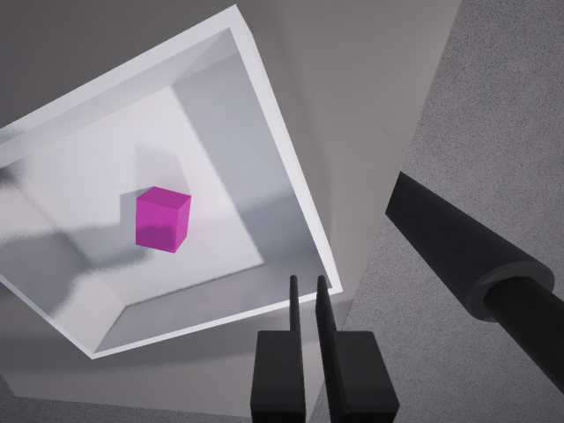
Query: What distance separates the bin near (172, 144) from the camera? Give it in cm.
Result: 21 cm
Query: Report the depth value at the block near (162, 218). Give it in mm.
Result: 207 mm
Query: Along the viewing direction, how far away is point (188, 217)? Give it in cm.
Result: 24 cm
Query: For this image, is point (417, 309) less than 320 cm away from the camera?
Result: Yes
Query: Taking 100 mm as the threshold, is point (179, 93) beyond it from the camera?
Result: Yes
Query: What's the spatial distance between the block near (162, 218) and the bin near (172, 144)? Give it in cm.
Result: 7 cm
